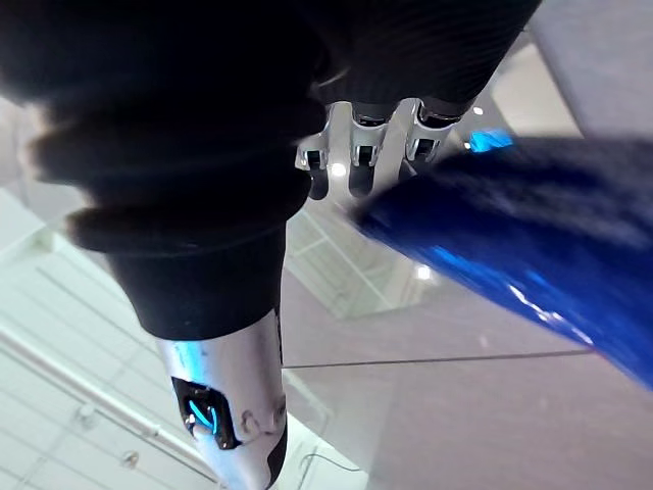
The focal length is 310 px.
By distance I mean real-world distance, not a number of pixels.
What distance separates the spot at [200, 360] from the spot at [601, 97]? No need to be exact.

Approx. 0.45 metres.

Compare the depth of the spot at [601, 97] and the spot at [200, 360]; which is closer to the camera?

The spot at [200, 360].

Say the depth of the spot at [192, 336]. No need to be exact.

Approx. 0.06 metres.

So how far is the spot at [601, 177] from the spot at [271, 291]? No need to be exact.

Approx. 0.13 metres.

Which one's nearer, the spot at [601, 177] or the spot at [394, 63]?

The spot at [394, 63].

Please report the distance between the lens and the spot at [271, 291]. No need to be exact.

Approx. 0.07 metres.

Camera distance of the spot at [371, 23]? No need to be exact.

Approx. 0.05 metres.

